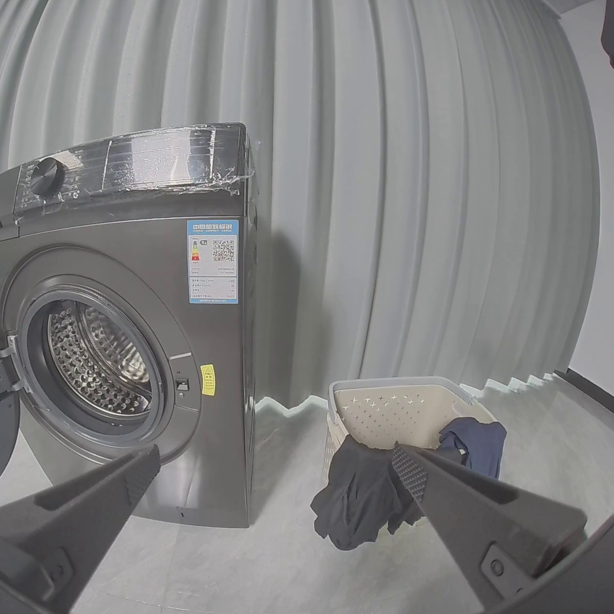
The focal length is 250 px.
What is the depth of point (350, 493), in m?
0.396
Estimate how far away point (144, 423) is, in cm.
41.1
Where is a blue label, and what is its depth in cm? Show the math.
Position in the image: (214, 263)
Edges: (213, 220), (213, 303)
Size in pixels = 303 - 220 = 83 px
Actual size ~ 11.0 cm
Distance = focal length * actual size / size in pixels = 250 * 11.0 / 83 = 33.1 cm
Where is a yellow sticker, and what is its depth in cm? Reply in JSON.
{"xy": [207, 377], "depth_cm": 37.2}
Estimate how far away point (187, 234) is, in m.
0.304
